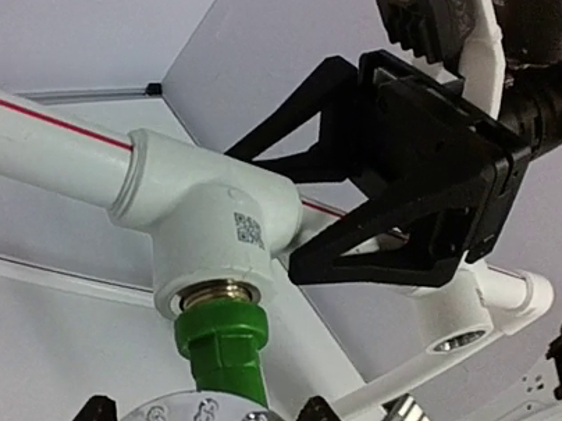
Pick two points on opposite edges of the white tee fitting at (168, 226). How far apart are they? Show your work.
Real size ≈ 5.1 cm
Edge pixels: (111, 207), (271, 262)
Size in the image = √((271 - 111)² + (262 - 207)²) = 169 px
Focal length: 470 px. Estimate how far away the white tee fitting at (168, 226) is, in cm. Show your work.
Distance from the camera = focal length · real size / size in the image = 470 · 5.1 / 169 = 14.2 cm
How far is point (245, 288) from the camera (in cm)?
13.1
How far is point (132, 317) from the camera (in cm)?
56.1
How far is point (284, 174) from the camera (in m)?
0.23
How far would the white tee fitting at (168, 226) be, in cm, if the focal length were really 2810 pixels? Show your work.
Distance from the camera = focal length · real size / size in the image = 2810 · 5.1 / 169 = 84.8 cm
